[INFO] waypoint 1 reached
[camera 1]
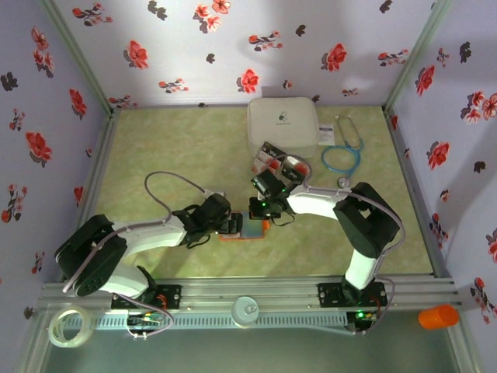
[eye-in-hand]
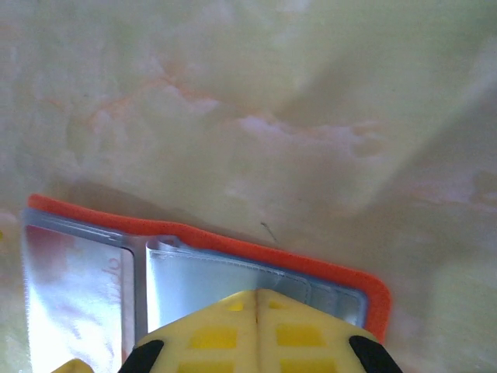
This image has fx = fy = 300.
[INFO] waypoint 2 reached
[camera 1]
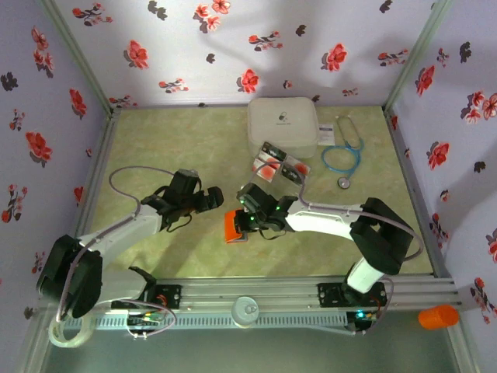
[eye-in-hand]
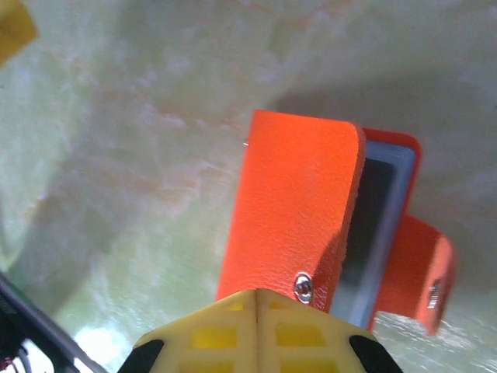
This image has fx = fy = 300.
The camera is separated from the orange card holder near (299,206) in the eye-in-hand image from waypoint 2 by 111 millimetres.
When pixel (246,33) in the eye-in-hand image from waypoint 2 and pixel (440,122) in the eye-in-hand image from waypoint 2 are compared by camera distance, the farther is pixel (246,33) in the eye-in-hand image from waypoint 2.
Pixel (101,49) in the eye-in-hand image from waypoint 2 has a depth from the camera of 199 millimetres.
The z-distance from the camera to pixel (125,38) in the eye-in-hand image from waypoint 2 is 187 millimetres.
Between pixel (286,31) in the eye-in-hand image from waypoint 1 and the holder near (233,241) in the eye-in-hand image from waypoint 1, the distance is 66 millimetres.
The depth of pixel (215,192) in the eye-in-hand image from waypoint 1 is 102 millimetres.
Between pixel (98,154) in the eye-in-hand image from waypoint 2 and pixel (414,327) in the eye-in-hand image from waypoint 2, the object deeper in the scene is pixel (98,154) in the eye-in-hand image from waypoint 2.
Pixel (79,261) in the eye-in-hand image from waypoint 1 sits 130 millimetres from the camera.
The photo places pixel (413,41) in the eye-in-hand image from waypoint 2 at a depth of 114 millimetres.
